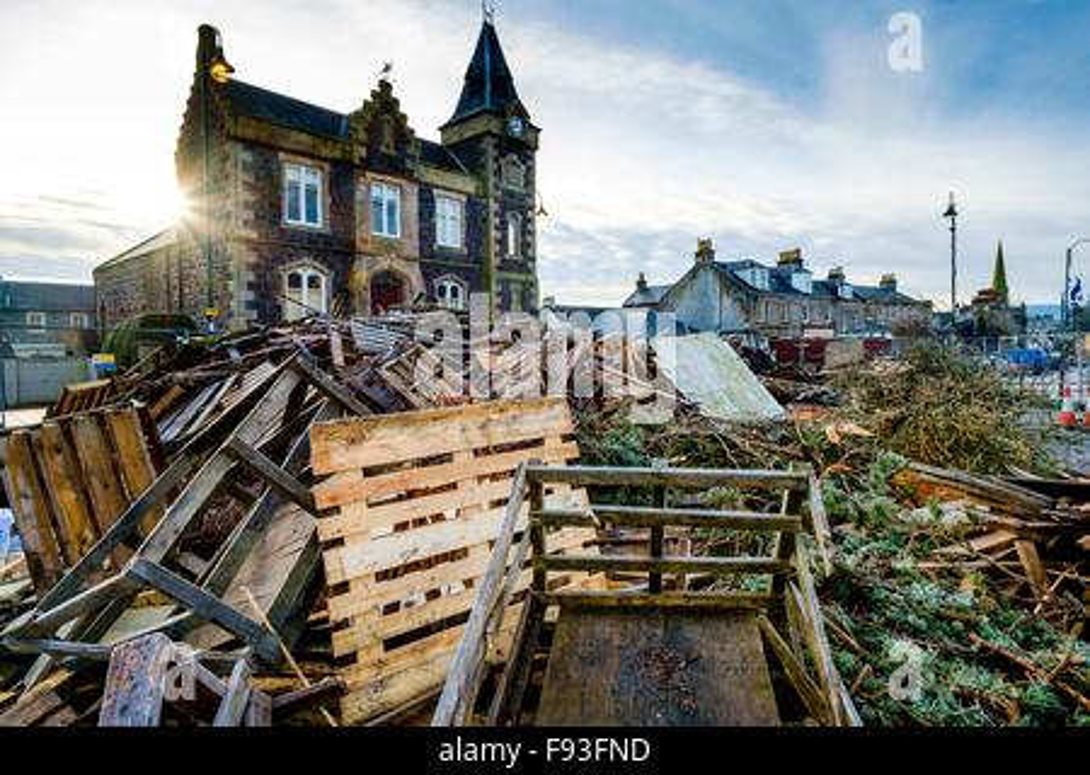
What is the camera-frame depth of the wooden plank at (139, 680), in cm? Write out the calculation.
Edge pixels: (144, 635), (129, 727)
Real size across the view: about 36.4 cm
Size in the image = sqrt((144 - 129)^2 + (727 - 635)^2) = 93 px
Focal length: about 570 px
Depth = focal length * real size / size in the image = 570 * 36.4 / 93 = 223.1 cm
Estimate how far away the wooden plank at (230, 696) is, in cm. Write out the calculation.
Edge pixels: (247, 658), (225, 726)
Real size across the view: about 30.9 cm
Size in the image = sqrt((247 - 225)^2 + (726 - 658)^2) = 71 px
Depth = focal length * real size / size in the image = 570 * 30.9 / 71 = 248.1 cm
